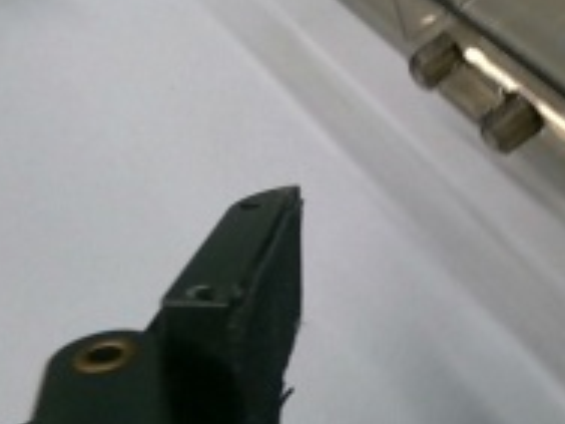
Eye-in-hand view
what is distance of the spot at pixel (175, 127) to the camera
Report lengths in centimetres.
21.6 cm
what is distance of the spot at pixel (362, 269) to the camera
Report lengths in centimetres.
17.1 cm
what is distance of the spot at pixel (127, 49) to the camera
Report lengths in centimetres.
24.4 cm
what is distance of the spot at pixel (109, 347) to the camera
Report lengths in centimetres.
7.1 cm
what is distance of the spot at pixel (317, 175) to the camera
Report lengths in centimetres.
19.1 cm
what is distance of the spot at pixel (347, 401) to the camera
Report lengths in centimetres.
15.3 cm
